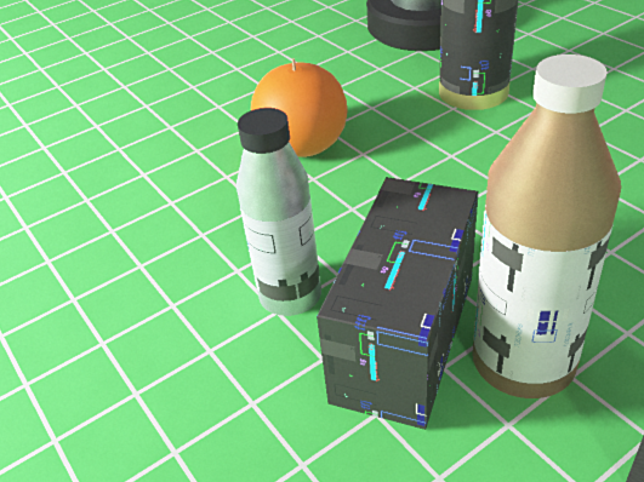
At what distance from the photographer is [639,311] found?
18.69 inches

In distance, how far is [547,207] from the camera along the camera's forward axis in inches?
13.31

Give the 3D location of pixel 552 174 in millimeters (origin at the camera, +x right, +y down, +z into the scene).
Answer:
(107, -31, 334)

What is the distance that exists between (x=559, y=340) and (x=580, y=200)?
0.097m

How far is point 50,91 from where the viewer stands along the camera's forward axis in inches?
30.43

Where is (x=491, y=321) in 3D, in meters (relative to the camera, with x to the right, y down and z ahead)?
(0.097, 0.046, 0.407)

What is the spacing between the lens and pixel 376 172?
24.18 inches

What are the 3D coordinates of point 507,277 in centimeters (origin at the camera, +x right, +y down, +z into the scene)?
(9.8, 1.9, 37.7)

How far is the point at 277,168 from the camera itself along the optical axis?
424mm

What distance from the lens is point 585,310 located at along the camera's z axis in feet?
1.280

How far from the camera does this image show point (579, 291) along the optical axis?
37.3 cm

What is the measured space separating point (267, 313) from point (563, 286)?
0.696 ft

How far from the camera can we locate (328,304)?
0.391m

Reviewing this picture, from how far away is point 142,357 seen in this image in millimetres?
480

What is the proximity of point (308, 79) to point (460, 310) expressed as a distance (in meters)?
0.238
